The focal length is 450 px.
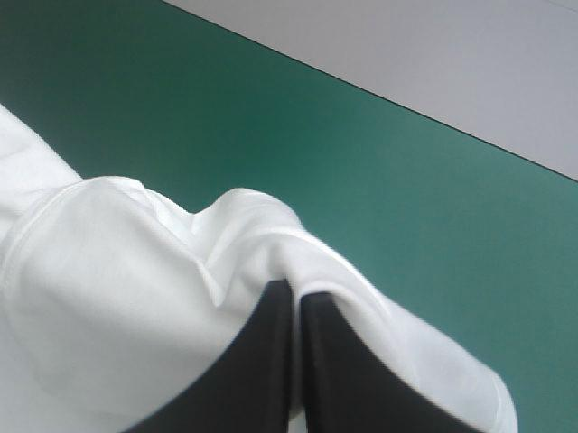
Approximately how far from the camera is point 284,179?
0.41m

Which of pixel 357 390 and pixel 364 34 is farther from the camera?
pixel 364 34

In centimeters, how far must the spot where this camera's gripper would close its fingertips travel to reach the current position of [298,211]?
27.2

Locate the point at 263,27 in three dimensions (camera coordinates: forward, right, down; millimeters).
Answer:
(529, -29, -199)

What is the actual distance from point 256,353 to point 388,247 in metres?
0.31

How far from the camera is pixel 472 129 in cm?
45.8

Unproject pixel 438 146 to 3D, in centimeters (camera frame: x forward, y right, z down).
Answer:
(44.3, 14.9, -4.9)

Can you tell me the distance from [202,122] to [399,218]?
213 mm

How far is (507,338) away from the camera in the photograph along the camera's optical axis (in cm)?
34.1

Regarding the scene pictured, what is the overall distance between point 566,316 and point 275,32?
407mm

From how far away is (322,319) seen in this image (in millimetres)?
95

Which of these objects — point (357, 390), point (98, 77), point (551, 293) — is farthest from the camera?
point (98, 77)

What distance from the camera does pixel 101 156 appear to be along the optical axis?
0.42 meters

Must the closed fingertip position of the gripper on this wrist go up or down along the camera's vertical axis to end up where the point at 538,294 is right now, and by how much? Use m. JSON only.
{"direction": "down", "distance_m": 0.047}

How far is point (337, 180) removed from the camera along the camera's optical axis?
1.358ft

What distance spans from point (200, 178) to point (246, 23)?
0.23 m

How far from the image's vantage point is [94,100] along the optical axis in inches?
17.92

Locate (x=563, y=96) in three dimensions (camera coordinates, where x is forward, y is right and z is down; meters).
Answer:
(0.486, 0.297, -0.107)

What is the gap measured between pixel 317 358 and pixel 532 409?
0.31m

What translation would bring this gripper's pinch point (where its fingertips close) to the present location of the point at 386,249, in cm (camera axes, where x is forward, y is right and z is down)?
(25.5, 8.2, 1.3)

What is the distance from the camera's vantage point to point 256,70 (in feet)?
1.61

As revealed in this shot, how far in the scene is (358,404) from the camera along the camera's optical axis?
66 millimetres

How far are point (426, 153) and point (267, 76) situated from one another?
0.616 ft

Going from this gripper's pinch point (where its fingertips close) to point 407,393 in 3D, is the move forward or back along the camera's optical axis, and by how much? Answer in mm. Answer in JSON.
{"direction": "back", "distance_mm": 53}

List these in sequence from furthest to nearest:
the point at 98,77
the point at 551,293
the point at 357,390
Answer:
the point at 98,77 → the point at 551,293 → the point at 357,390

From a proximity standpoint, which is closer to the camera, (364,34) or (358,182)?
(358,182)
